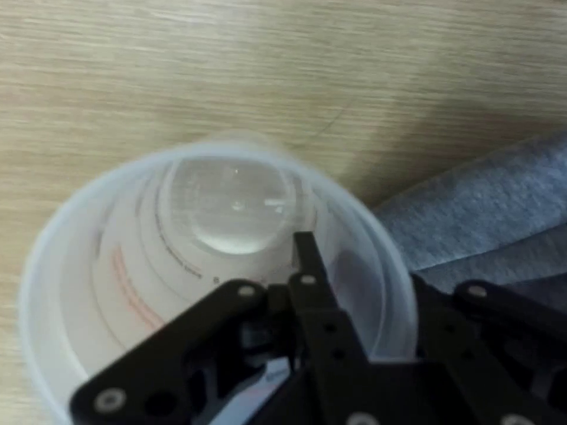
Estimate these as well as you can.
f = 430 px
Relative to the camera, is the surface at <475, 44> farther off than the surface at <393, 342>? yes
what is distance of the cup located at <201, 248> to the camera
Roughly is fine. 20 centimetres
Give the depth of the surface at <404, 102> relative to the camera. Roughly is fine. 19 centimetres
